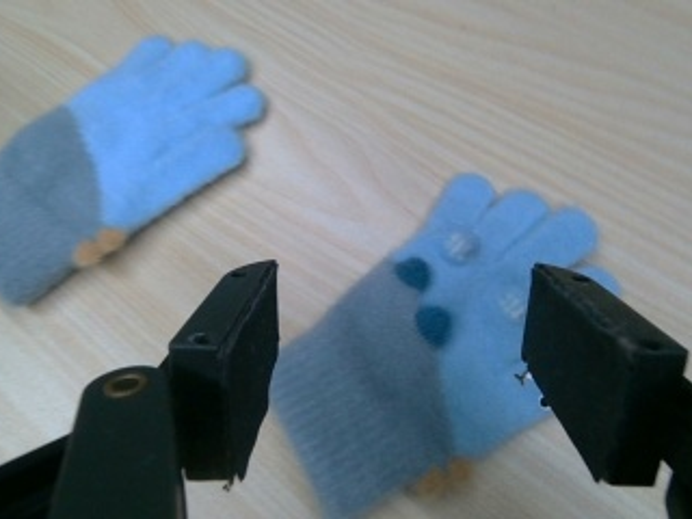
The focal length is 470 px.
Who's farther from the camera here, the point at 236,485 or the point at 331,156?
the point at 331,156
I'd like the distance from the camera to the point at 448,178.
19.3 cm
How far do you reckon the point at 269,474 is from the point at 104,42?
21.6 cm
How far back from the lens is the point at 104,42?
23.2 cm
